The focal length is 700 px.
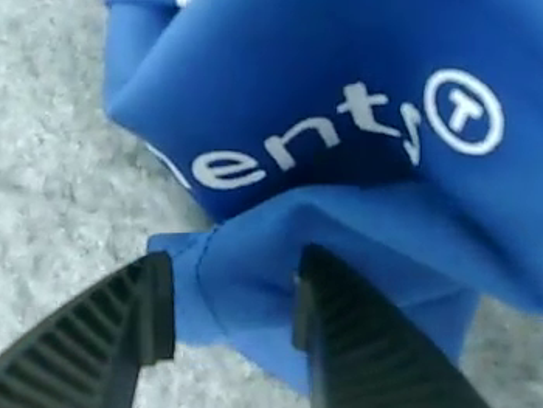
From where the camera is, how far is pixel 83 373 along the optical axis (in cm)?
9.7

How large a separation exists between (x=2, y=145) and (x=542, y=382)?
13.6cm

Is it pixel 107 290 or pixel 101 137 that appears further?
pixel 101 137

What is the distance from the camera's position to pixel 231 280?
0.150 meters

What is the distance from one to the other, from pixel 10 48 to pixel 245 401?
100 mm

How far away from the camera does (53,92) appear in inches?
6.35

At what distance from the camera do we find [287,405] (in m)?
0.170

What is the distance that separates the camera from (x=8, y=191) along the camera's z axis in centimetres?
16.4

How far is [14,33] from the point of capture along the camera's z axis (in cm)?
16.0

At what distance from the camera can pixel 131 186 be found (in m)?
0.167

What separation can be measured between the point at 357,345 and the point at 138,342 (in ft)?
0.119

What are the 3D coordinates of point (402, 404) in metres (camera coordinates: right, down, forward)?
(0.016, 0.025, 0.093)

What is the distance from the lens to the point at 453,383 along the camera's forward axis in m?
0.097

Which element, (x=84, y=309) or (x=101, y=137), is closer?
(x=84, y=309)

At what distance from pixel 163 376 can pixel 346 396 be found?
0.083 m

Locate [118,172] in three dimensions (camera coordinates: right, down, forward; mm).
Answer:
(-37, -7, 166)

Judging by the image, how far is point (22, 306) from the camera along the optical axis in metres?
0.172

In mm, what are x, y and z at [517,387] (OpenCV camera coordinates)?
(55, 41, 171)

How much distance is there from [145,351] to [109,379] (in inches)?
0.81
